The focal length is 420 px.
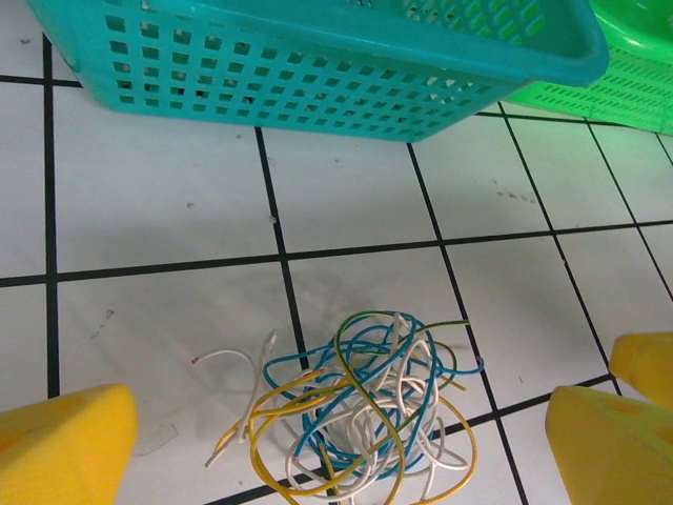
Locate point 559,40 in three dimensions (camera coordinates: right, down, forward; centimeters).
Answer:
(11.0, -10.5, 20.2)

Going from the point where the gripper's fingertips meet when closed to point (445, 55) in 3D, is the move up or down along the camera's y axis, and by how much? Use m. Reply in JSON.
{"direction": "up", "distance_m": 0.105}

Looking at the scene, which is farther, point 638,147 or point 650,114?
point 638,147

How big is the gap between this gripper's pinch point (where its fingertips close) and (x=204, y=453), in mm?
101

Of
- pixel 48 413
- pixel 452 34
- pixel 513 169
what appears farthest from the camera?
pixel 513 169

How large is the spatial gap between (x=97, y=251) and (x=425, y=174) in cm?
19.1

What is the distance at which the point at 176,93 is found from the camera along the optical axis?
18.7cm

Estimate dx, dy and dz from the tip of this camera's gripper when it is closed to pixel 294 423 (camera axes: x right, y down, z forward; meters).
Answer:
(-0.019, 0.040, 0.089)

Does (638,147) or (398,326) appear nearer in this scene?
(398,326)

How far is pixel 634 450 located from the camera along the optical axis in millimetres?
69

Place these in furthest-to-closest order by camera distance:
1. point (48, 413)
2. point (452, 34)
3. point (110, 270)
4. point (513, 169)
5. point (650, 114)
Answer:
point (650, 114), point (513, 169), point (110, 270), point (452, 34), point (48, 413)

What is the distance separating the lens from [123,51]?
155 millimetres

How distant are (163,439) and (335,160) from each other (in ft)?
0.547

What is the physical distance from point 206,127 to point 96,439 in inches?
6.93

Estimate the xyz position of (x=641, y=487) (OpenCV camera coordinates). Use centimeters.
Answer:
(5.0, 3.8, 6.8)

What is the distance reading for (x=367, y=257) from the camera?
22.8 centimetres

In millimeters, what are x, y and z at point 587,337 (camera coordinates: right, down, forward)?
(164, 53, 267)

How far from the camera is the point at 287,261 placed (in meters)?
0.210

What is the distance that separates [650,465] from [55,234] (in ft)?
0.675

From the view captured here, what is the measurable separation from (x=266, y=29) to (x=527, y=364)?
0.221 m

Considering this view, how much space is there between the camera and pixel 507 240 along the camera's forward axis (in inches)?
10.74

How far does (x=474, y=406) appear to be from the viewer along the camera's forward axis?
219mm

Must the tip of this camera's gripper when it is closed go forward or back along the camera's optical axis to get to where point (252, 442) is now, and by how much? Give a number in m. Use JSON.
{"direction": "forward", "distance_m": 0.055}

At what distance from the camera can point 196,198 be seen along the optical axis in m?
0.204

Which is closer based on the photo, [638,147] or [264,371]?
[264,371]

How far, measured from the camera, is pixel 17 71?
0.638 ft

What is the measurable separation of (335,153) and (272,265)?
0.083m
